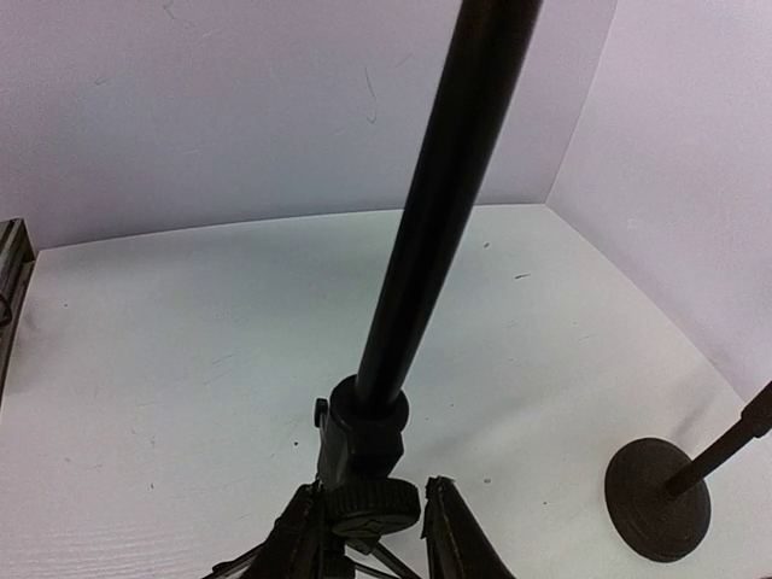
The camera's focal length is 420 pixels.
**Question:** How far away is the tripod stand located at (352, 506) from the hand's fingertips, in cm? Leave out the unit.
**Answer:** 1.5

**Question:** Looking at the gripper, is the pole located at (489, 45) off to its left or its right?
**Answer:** right

